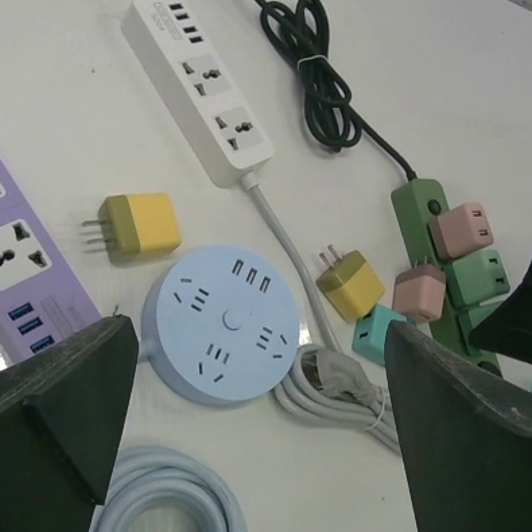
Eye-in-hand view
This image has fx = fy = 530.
Prompt: What move, in cm along the camera axes (x right, y down, z forward), would bring the gripper's fingertips exactly to the plug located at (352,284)?
Response: 6.6, -0.3, 27.5

